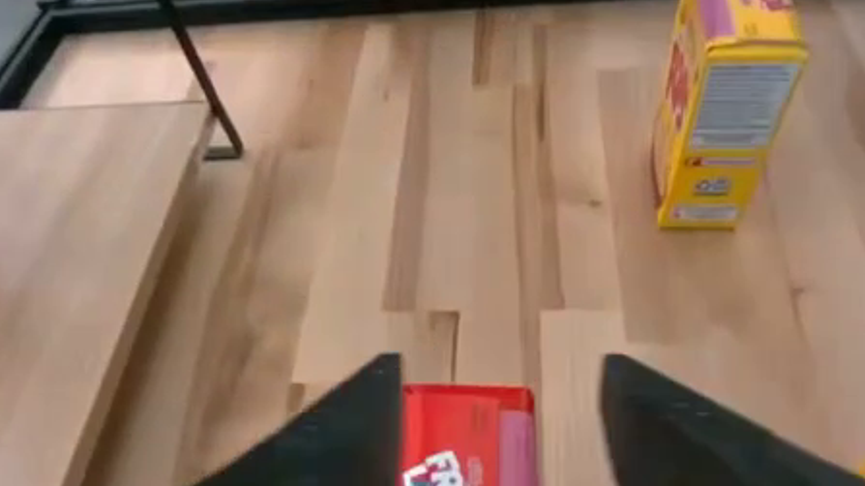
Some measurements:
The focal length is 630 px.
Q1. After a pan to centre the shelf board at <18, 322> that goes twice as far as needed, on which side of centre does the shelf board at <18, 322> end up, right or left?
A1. Right

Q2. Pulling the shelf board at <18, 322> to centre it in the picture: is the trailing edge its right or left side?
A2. Left

